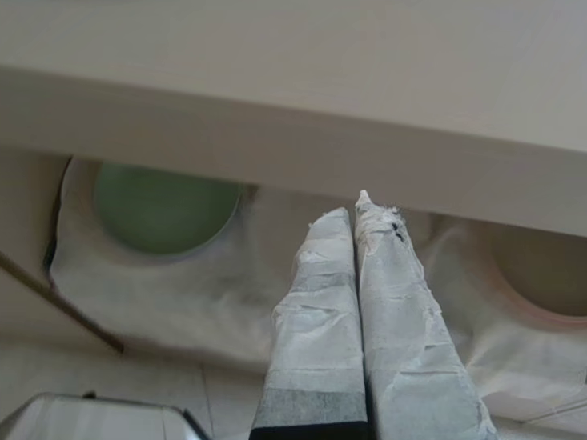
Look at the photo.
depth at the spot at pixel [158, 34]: 0.253 m
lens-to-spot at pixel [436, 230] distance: 0.675 m
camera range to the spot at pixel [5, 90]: 0.265 m
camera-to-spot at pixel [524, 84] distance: 0.238 m
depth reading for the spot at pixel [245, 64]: 0.244 m
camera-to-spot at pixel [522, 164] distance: 0.237 m
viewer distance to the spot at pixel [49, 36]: 0.253 m
